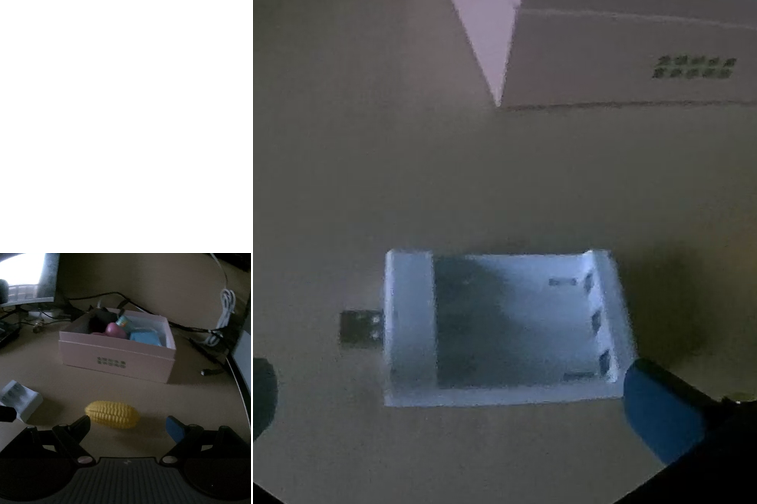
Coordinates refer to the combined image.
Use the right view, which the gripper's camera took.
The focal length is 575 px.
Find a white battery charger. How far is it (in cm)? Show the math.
Location: (508, 326)
Edge pixels: (382, 328), (631, 328)
Size in the image = 631 − 382 = 249 px
Real size ≈ 7.4 cm
Distance from the camera = focal length × real size / size in the image = 575 × 7.4 / 249 = 17.1 cm
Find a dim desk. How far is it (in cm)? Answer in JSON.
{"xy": [262, 149], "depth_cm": 22.5}
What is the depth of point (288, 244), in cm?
19.7
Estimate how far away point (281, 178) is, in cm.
21.5
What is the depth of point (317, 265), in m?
0.193
